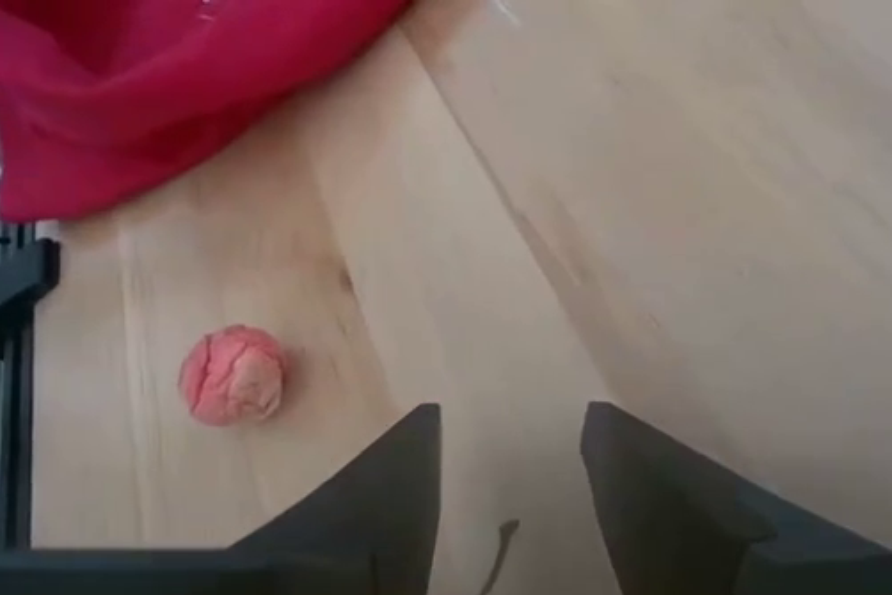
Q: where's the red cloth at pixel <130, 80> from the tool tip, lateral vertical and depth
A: Left 10.8 centimeters, then up 6.3 centimeters, then forward 8.3 centimeters
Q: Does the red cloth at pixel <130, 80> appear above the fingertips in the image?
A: Yes
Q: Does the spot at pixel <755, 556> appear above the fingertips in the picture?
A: No
